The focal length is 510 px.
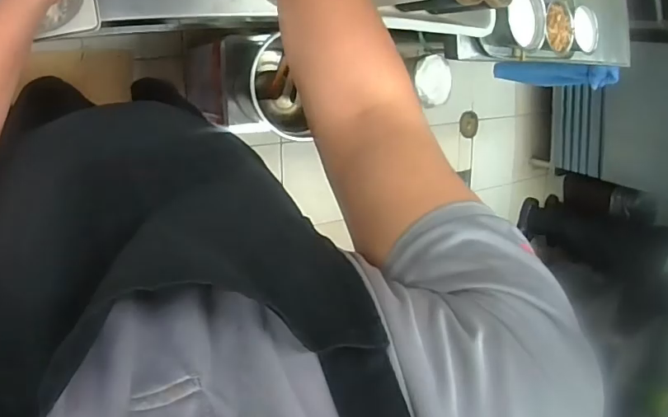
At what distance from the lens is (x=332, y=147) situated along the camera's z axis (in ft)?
1.44

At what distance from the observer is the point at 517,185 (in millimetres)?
2270

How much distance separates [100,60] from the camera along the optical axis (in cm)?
123.5

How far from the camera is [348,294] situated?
0.846 ft

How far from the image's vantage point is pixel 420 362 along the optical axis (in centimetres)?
22.9
